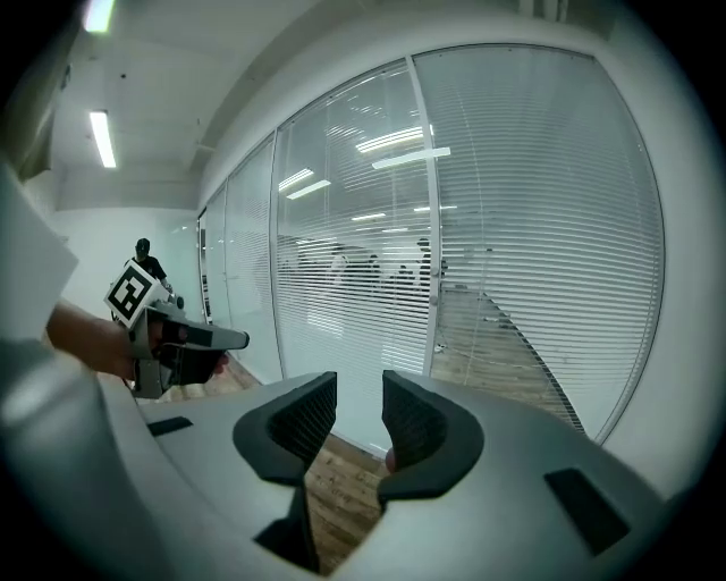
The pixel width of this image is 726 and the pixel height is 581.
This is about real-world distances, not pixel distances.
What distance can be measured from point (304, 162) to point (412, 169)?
2.468 ft

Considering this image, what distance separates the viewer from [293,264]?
1.090m

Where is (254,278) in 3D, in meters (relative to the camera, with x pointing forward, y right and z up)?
(1.411, -0.972, 0.090)

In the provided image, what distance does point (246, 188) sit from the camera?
1.417m

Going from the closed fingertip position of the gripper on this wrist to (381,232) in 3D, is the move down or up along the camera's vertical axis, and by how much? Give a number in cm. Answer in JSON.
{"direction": "up", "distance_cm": 30.8}

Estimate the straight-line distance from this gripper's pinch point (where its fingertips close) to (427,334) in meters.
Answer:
0.652

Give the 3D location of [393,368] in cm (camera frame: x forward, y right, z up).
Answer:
(79.0, 15.5, -39.2)

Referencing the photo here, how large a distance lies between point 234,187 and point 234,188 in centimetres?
2.2

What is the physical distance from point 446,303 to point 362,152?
2.727ft

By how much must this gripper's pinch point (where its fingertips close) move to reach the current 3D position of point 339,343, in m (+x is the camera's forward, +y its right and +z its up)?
(0.842, -0.117, -0.260)

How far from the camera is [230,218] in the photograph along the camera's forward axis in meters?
1.671

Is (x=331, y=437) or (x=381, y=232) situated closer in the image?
(x=381, y=232)

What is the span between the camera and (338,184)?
839mm

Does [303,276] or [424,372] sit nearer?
[424,372]

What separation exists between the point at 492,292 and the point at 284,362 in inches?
59.37

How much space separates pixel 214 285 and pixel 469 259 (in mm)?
3185

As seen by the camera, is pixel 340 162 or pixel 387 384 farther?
pixel 340 162

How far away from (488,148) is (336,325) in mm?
1100

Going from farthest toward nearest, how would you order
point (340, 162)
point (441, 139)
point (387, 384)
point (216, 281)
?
point (216, 281) → point (340, 162) → point (441, 139) → point (387, 384)

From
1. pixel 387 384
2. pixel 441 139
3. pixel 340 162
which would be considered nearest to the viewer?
pixel 387 384

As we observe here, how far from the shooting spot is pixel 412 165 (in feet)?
2.074

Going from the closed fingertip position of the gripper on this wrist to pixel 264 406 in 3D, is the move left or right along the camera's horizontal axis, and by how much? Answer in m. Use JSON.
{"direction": "left", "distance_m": 0.034}

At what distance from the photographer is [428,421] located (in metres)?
0.062

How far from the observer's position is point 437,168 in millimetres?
572

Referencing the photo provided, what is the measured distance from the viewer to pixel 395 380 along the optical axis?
92 mm

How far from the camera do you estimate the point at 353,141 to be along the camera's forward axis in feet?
2.494

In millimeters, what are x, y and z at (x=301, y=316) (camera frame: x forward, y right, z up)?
(1102, -403, -184)
